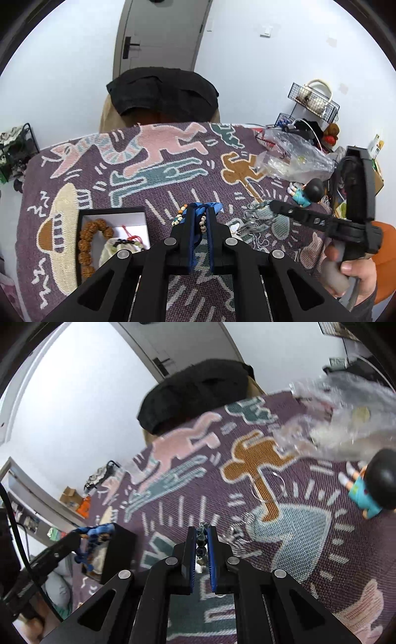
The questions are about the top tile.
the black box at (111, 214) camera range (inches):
7.4
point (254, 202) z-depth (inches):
12.8
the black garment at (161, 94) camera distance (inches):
20.9
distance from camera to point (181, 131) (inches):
16.7
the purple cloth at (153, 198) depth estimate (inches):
10.8
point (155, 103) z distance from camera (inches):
20.6
